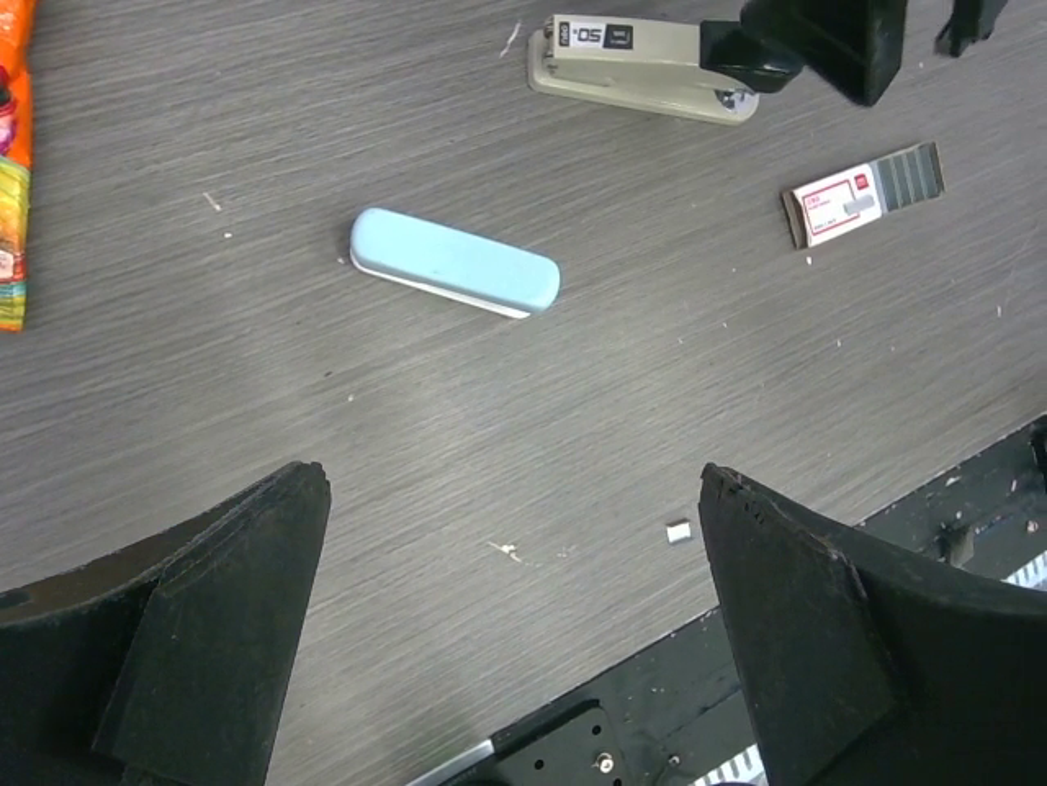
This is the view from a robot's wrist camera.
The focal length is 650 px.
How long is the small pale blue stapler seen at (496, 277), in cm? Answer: Around 10.4 cm long.
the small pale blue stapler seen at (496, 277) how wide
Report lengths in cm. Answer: I'd say 3.2 cm.
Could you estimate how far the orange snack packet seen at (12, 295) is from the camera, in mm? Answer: It's roughly 282 mm from the lens.
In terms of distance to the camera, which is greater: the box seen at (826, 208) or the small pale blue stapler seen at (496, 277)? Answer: Looks like the box.
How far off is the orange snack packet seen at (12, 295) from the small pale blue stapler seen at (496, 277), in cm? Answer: ~21.7 cm
